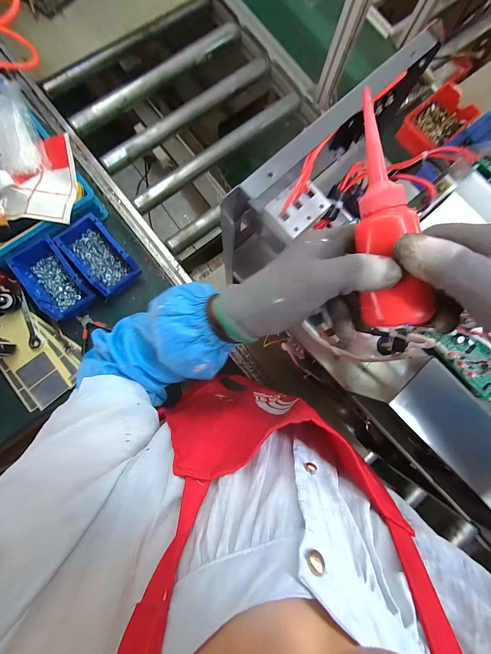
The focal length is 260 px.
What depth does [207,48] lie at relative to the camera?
2.578ft

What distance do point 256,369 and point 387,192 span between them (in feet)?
1.70

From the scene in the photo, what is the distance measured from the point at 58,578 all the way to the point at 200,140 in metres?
1.79

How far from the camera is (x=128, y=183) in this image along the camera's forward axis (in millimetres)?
1214

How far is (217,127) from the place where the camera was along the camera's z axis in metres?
1.44

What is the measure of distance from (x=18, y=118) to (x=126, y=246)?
332mm

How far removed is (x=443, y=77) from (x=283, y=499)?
1.62 meters

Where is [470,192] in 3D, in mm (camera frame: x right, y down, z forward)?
(257, -153, 292)

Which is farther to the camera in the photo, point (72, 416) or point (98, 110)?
point (98, 110)

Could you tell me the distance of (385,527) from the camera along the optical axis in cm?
19.0

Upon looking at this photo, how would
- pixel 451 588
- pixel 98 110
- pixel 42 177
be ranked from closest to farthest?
pixel 451 588, pixel 42 177, pixel 98 110

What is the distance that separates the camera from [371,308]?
0.658ft

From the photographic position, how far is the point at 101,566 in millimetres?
141

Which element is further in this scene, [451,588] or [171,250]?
[171,250]

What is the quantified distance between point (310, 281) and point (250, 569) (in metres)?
0.17

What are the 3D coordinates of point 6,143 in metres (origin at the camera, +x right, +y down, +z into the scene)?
(-0.522, -0.402, 0.559)

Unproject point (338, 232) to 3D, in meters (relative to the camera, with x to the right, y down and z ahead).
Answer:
(0.073, -0.074, 0.200)

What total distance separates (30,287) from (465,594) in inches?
30.59

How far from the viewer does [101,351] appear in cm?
27.6

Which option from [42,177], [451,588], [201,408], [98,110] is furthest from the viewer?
[98,110]

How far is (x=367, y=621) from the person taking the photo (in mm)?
127

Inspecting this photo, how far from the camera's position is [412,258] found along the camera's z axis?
16.2 centimetres

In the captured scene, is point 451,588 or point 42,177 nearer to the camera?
point 451,588
